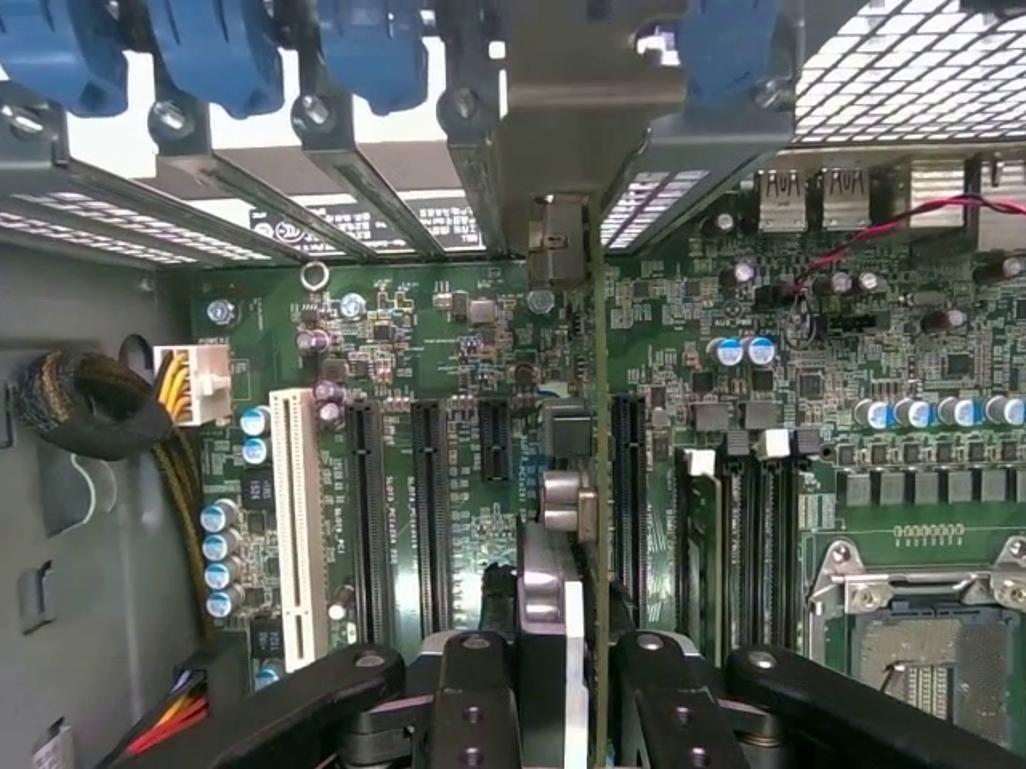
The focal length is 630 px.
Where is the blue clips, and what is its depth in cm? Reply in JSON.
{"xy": [207, 47], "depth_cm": 7.3}
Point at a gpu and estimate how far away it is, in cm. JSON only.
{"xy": [565, 497], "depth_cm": 12.4}
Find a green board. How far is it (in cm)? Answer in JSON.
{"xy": [802, 415], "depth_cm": 19.6}
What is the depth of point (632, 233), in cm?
15.7
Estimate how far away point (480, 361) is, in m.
0.197
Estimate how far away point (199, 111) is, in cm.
8.6
